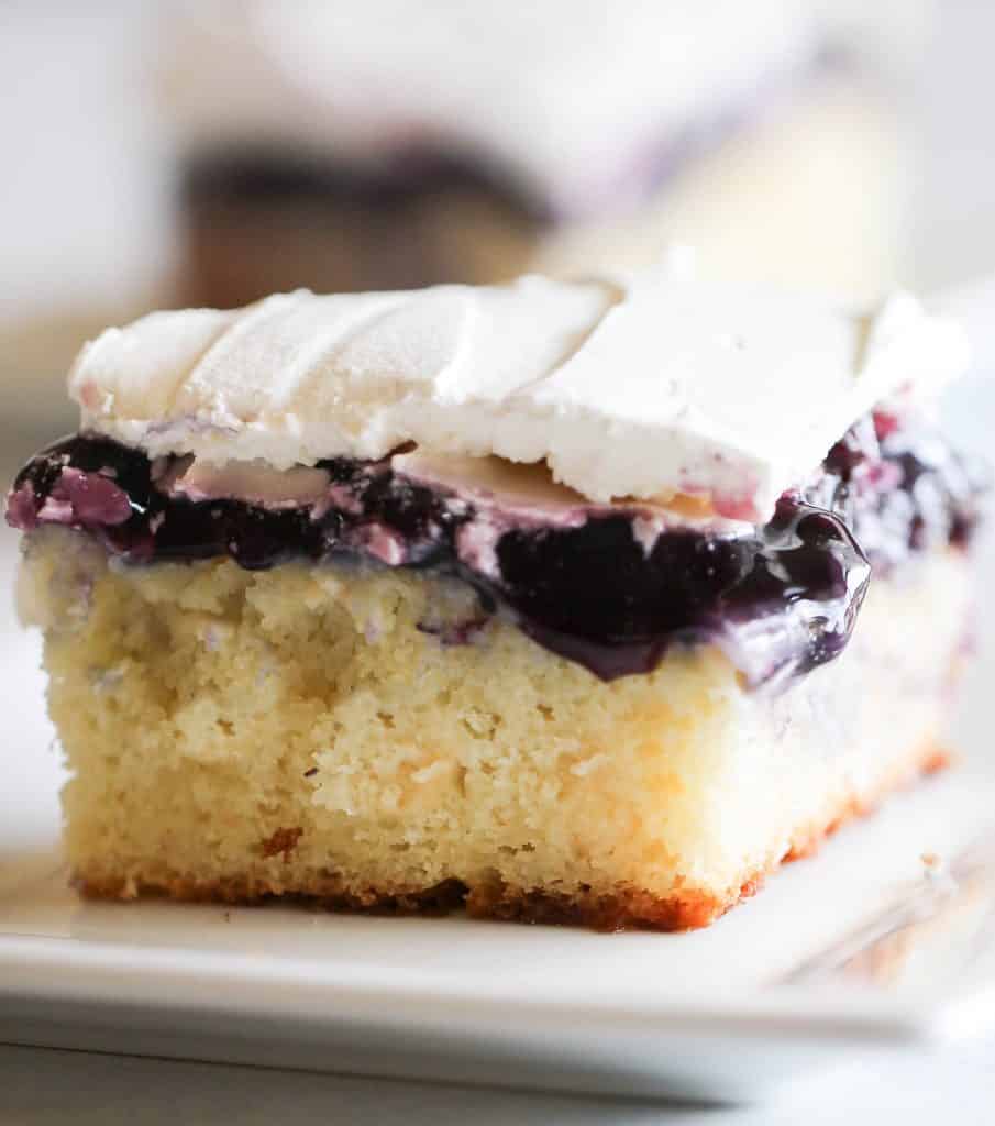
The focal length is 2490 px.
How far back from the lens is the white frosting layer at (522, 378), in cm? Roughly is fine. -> 22 centimetres
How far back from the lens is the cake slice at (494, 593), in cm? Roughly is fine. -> 21 centimetres
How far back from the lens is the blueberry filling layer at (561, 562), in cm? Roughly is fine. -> 21 centimetres
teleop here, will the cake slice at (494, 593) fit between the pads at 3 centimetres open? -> no
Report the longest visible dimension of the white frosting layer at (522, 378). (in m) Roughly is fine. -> 0.08 metres
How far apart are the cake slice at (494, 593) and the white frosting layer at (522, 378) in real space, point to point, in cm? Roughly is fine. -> 2 centimetres
